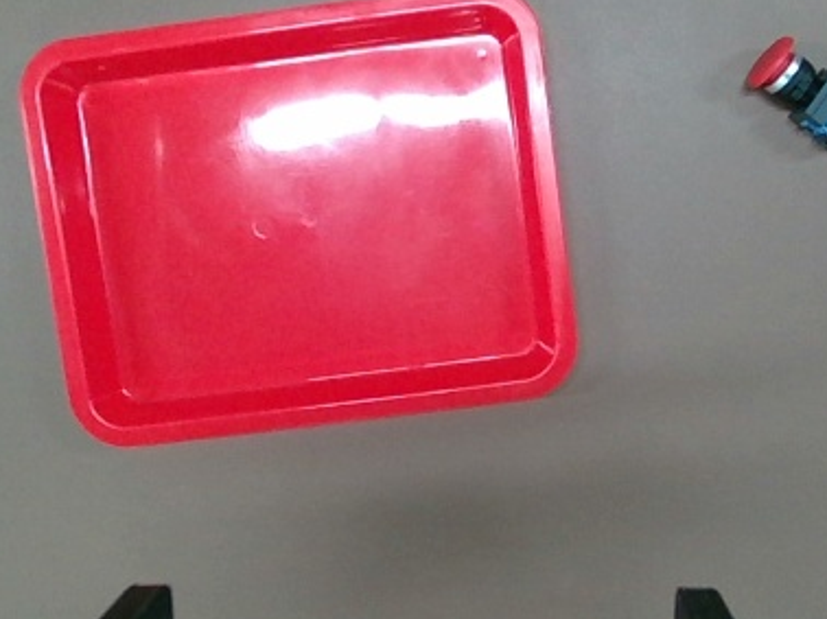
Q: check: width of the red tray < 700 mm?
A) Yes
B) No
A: A
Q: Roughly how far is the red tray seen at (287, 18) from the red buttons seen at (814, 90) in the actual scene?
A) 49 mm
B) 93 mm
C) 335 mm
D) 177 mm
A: C
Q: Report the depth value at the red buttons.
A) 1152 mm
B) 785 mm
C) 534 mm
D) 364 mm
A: C
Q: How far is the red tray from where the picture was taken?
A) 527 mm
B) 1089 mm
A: A
